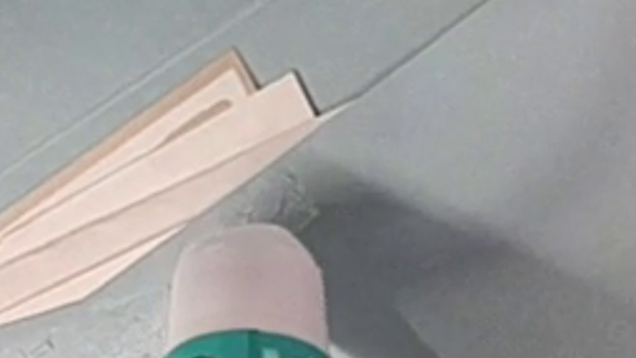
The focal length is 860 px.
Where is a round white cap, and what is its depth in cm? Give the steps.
Position in the image: (251, 276)
Opposite edges: (174, 285), (322, 288)
Apparent size = √((322 - 174)² + (288 - 285)²) = 148 px
Real size ≈ 1.9 cm
Depth = focal length · real size / apparent size = 860 · 1.9 / 148 = 11.0 cm
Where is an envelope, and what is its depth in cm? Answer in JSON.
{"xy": [597, 356], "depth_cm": 11.1}
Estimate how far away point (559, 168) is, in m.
0.113
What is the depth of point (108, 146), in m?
0.144
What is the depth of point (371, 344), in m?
0.125
